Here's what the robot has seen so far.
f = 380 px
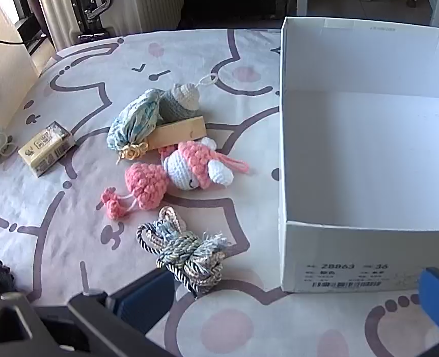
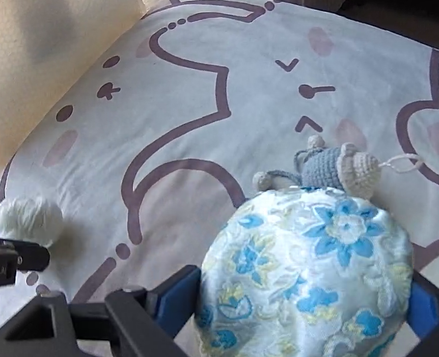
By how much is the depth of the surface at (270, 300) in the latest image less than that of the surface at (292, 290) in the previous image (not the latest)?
9.1 inches

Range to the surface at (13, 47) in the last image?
About 15.0 inches

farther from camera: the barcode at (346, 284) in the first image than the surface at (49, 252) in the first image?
No

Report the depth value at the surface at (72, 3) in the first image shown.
About 26.5 inches

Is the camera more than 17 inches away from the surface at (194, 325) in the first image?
No

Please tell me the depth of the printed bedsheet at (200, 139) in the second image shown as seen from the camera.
About 13.8 inches

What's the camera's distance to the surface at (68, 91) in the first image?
About 24.3 inches

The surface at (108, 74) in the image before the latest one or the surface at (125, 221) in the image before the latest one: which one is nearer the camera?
The surface at (125, 221) in the image before the latest one

